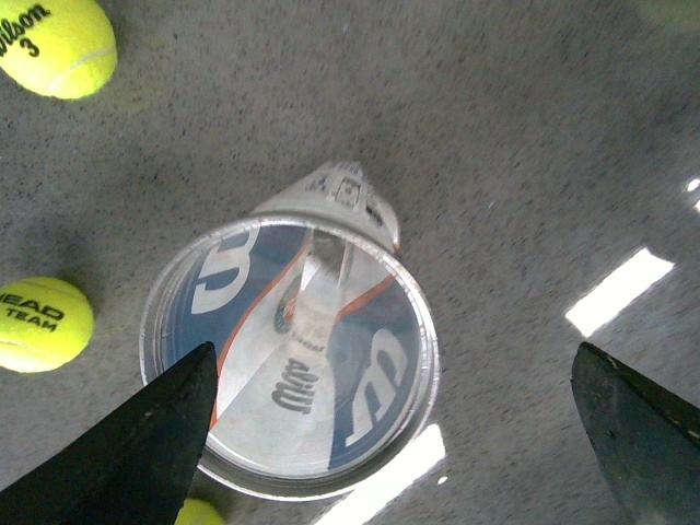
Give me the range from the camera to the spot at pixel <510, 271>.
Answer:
about 30.6 cm
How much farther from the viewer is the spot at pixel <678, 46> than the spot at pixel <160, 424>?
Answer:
about 20.0 cm
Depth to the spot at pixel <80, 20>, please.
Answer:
about 25.9 cm
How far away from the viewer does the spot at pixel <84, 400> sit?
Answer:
about 34.9 cm
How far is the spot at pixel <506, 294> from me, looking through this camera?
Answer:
about 30.9 cm
